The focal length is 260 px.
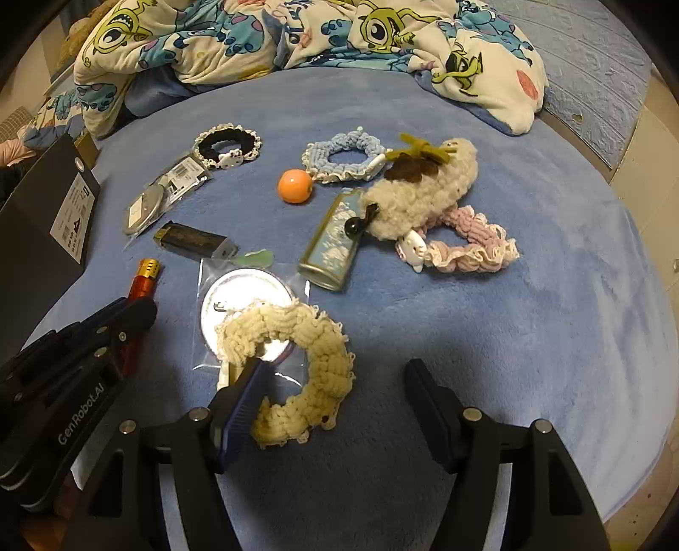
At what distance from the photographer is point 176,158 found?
24.0 cm

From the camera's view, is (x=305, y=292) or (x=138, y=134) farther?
(x=138, y=134)

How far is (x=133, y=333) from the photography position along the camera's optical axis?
107mm

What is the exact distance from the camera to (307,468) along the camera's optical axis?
0.095m

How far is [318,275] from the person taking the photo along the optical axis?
0.421 ft

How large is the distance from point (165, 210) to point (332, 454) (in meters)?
0.219

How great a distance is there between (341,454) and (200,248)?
13.5 cm

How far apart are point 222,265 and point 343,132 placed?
0.177 meters

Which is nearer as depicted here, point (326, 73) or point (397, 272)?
point (397, 272)

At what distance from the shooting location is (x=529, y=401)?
0.096 meters

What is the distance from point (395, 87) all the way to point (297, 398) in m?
0.412

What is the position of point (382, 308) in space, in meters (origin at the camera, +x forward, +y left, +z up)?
(0.128, -0.024, -0.008)

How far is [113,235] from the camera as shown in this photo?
0.186 m

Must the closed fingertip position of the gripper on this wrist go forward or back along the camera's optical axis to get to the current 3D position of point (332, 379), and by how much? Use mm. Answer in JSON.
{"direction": "back", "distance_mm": 25}

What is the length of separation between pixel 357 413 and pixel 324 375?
0.077 feet

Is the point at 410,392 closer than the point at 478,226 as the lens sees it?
Yes

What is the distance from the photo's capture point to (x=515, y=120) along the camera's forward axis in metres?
0.204

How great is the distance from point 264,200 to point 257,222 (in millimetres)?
24

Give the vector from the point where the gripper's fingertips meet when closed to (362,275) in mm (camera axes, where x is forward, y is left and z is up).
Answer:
(8, -13, 45)

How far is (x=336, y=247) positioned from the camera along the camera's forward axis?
0.133 m

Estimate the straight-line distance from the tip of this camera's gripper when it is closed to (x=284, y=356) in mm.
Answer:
28

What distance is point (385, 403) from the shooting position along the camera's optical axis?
4.19 inches

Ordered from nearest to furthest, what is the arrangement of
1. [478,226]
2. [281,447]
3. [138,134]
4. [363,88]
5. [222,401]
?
[222,401]
[281,447]
[478,226]
[363,88]
[138,134]

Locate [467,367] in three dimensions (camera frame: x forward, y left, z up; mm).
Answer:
(109, -63, -36)

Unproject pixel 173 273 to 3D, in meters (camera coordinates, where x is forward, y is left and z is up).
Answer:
(0.152, 0.109, 0.013)

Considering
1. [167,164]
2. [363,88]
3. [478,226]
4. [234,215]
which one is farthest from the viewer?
[363,88]

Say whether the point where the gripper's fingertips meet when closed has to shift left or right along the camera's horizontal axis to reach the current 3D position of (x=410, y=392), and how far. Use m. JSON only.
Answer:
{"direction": "right", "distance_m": 0.030}
